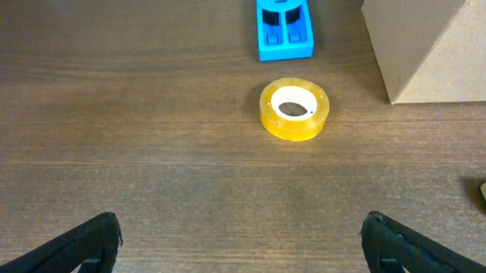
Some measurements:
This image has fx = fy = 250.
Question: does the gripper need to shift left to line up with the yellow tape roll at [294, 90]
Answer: no

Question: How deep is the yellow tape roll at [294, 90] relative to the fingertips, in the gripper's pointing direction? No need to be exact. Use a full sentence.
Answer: The fingertips would draw level with the yellow tape roll at [294, 90] after a forward move of 14 cm.

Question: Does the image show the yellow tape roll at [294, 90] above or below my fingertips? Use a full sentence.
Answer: The yellow tape roll at [294, 90] appears above the fingertips in the image.

